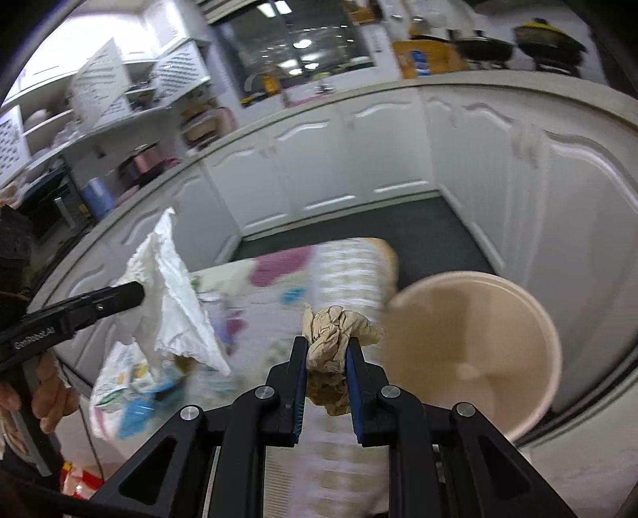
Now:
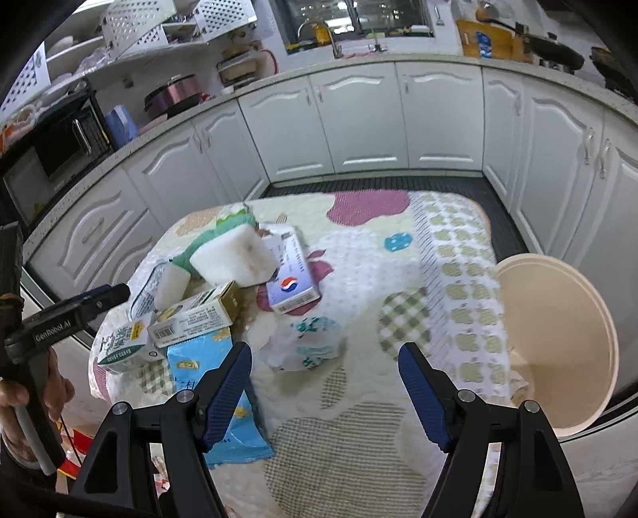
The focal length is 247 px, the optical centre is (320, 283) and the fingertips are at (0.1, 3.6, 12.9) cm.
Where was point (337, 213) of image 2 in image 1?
[255, 276]
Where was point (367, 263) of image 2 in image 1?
[269, 317]
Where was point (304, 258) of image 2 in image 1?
[225, 318]
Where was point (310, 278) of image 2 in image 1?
[227, 335]
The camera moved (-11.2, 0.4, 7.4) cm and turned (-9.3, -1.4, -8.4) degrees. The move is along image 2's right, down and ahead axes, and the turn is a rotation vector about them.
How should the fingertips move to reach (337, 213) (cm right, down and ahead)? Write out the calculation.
In image 1: (255, 276)
Lens distortion: small
Corrected for the turn = (255, 276) rotated by (9.3, 1.4, 8.4) degrees = (265, 226)
Parallax in x = 265 - 337 = -72 px
Pixels from centre = 265 - 320 = -55 px
Depth = (focal length * move right - pixels from centre * move ahead) / parallax = (247 * (-11.2) - (-55) * 7.4) / (-72) = (-2766.4 - (-407)) / (-72) = -2359.4 / (-72) = 32.8 cm
Right of the camera: about 2.3 cm
Down from the camera: about -9.6 cm
From the fingertips = (right, down, depth) - fingertips = (2.3, -9.6, 32.8) - (0.1, 3.6, 12.9) = (2.2, -13.2, 19.9) cm
Between the fingers? no
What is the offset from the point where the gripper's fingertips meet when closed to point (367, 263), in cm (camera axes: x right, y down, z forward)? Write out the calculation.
In image 1: (269, 317)
Lens distortion: small
Corrected for the turn = (269, 317) rotated by (9.3, 1.4, 8.4) degrees = (274, 269)
Parallax in x = 274 - 367 = -93 px
Pixels from centre = 274 - 320 = -46 px
Depth = (focal length * move right - pixels from centre * move ahead) / parallax = (247 * (-11.2) - (-46) * 7.4) / (-93) = (-2766.4 - (-340.4)) / (-93) = -2426 / (-93) = 26.1 cm
Right of the camera = (x - centre x) * depth / focal length = (367 - 320) * 26.1 / 247 = 5.0 cm
Down from the camera = (y - centre y) * depth / focal length = (263 - 283) * 26.1 / 247 = -2.1 cm
From the fingertips = (right, down, depth) - fingertips = (5.0, -2.1, 26.1) - (0.1, 3.6, 12.9) = (4.9, -5.7, 13.2) cm
Between the fingers? no
